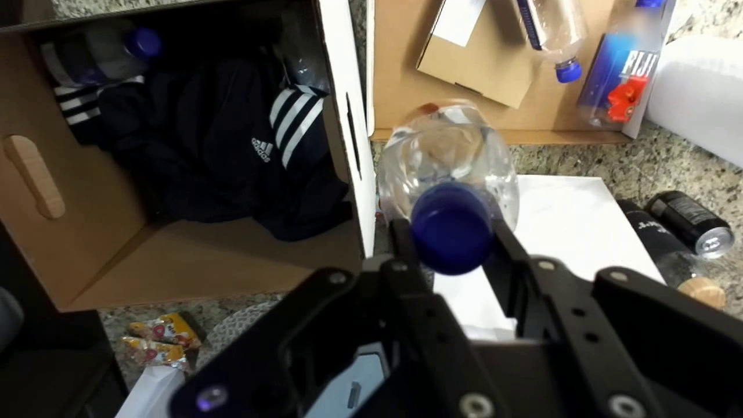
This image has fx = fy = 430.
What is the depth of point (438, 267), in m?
0.15
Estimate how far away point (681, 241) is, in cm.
66.2
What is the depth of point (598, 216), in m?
0.54
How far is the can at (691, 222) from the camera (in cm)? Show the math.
Physical size: about 6.3 cm
Opposite edges: (678, 238), (705, 207)
Apparent size = sqrt((705 - 678)^2 + (238 - 207)^2) = 41 px
Distance from the camera = focal length * physical size / apparent size = 430 * 6.3 / 41 = 66.1 cm
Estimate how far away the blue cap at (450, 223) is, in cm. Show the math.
Physical size: about 3.4 cm
Opposite edges: (442, 184), (460, 273)
Apparent size = sqrt((460 - 442)^2 + (273 - 184)^2) = 91 px
Distance from the camera = focal length * physical size / apparent size = 430 * 3.4 / 91 = 16.1 cm
